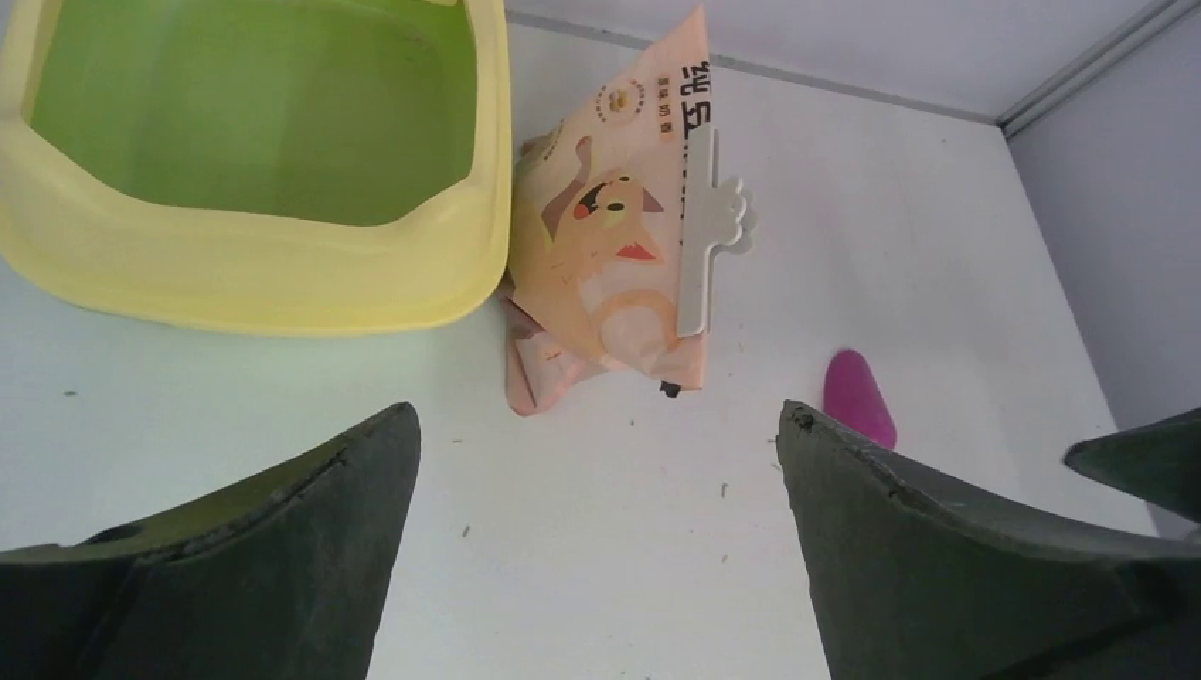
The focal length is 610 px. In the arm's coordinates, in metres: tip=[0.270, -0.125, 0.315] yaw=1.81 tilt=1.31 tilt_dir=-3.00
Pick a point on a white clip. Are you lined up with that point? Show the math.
White clip: at (718, 216)
Going straight down, the gripper lands at: (448, 538)
Gap right in the image: about 0.123 m
Gap up in the image: about 0.172 m
Image right, in the arm's axes = (cos(yaw), sin(yaw)) = (cos(1.81), sin(1.81)) = (-0.237, 0.972)
Image up, in the arm's axes = (-sin(yaw), cos(yaw)) = (-0.972, -0.237)
Move = gap right * image right + gap up * image up = 0.123 * (-0.237, 0.972) + 0.172 * (-0.972, -0.237) = (-0.196, 0.079) m
Goal = tip + move = (0.270, -0.125) + (-0.196, 0.079) = (0.074, -0.046) m
Length of the move = sqrt((-0.196)^2 + 0.079^2) = 0.211 m
Lined up (within 0.02 m)? 0.211 >= 0.02, so no
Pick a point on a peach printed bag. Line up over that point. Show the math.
Peach printed bag: at (598, 177)
Going straight down, the gripper lands at: (448, 538)
Gap right in the image: about 0.071 m
Gap up in the image: about 0.239 m
Image right, in the arm's axes = (cos(yaw), sin(yaw)) = (cos(1.81), sin(1.81)) = (-0.237, 0.972)
Image up, in the arm's axes = (-sin(yaw), cos(yaw)) = (-0.972, -0.237)
Move = gap right * image right + gap up * image up = 0.071 * (-0.237, 0.972) + 0.239 * (-0.972, -0.237) = (-0.249, 0.012) m
Goal = tip + move = (0.270, -0.125) + (-0.249, 0.012) = (0.021, -0.113) m
Length of the move = sqrt((-0.249)^2 + 0.012^2) = 0.249 m
Lined up before moving (within 0.02 m)? 0.249 >= 0.02, so no
